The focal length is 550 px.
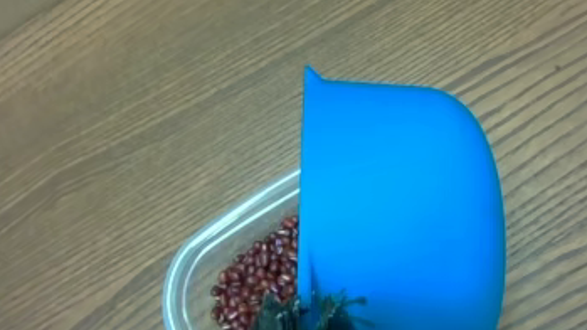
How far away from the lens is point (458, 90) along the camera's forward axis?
358 millimetres

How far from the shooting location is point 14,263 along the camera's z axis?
403 millimetres

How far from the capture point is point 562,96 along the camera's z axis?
1.113 ft

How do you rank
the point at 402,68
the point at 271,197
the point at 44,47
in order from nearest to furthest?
the point at 271,197, the point at 402,68, the point at 44,47

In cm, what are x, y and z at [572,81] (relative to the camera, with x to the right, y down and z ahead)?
(18.0, -5.4, 34.0)

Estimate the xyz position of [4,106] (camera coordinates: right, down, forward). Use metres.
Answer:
(-0.235, -0.048, 0.450)

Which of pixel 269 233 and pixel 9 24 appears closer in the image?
pixel 269 233

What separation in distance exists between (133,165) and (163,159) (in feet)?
0.078

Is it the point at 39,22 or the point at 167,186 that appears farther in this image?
the point at 39,22

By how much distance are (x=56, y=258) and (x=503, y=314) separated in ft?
0.985

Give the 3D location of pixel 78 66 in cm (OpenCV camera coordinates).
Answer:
(-17.4, -8.0, 44.4)

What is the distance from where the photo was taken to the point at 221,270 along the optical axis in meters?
0.319

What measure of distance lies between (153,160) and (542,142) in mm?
265

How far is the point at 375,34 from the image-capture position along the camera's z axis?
386 mm

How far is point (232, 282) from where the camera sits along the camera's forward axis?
318 mm

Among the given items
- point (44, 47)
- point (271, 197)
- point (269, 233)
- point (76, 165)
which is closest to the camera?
point (271, 197)

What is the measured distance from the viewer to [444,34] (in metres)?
0.372

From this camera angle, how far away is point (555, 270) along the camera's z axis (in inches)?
12.26

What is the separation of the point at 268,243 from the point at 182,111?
0.462 ft

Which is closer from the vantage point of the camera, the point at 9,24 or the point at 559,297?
the point at 559,297

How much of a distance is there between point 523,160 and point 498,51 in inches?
3.08

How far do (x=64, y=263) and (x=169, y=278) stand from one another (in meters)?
0.140

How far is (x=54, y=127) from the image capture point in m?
0.431
